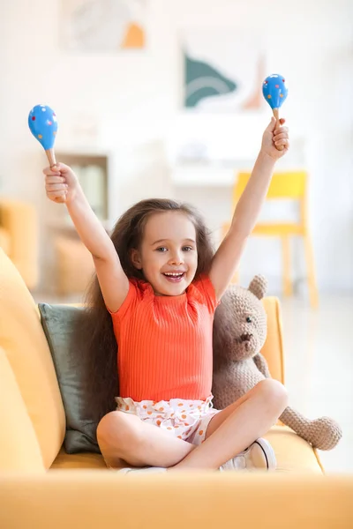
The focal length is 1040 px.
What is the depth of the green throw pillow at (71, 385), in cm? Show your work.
Opposite edges: (61, 304), (89, 452)
Actual size ≈ 37.3 cm
Size in pixels = √((89 − 61)² + (452 − 304)²) = 151 px
Depth = focal length × actual size / size in pixels = 1040 × 37.3 / 151 = 256.9 cm
